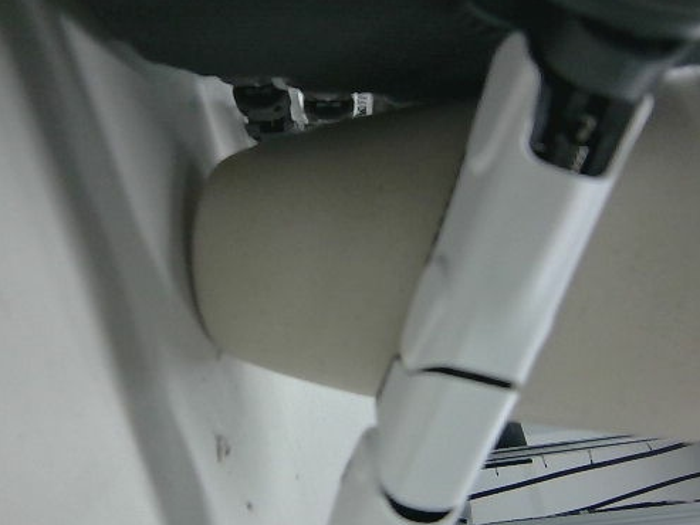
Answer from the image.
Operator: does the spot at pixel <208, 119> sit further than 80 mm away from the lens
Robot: Yes.
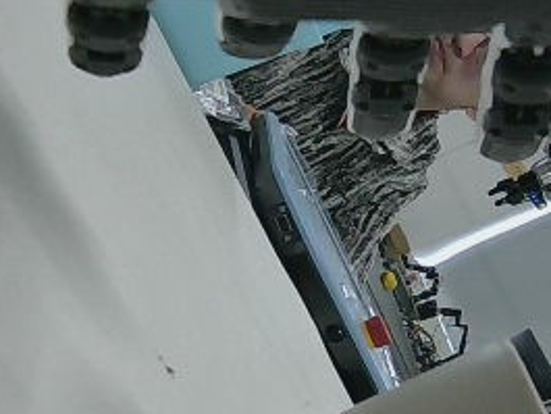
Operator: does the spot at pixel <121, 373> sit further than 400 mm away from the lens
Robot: No.
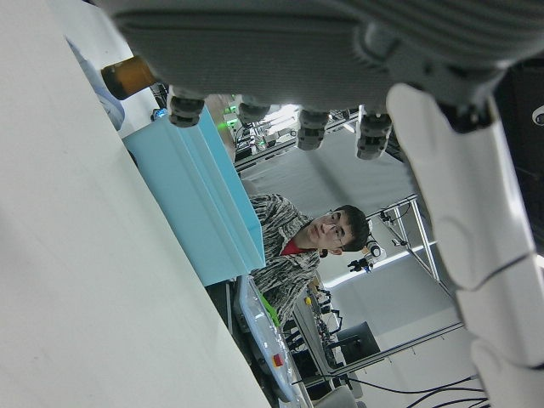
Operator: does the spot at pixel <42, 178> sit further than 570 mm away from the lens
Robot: No.
